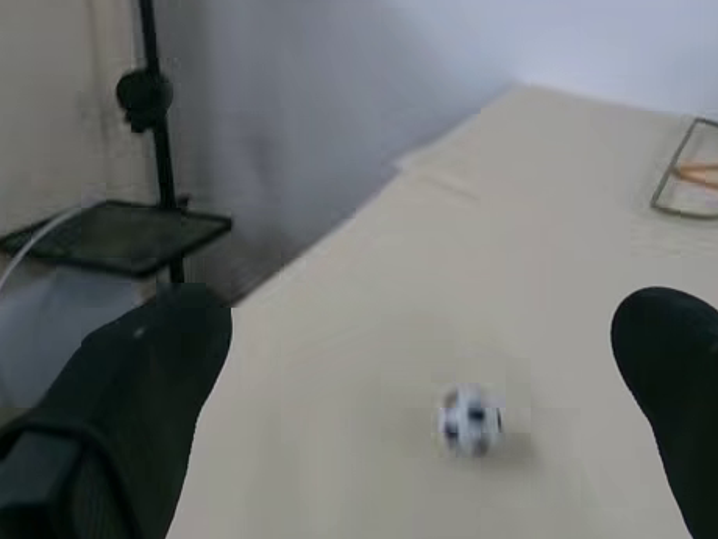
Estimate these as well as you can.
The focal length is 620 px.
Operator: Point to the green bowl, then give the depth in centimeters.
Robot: I don't see any green bowl in this image.
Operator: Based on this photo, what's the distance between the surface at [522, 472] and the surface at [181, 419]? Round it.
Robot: Roughly 14 cm.
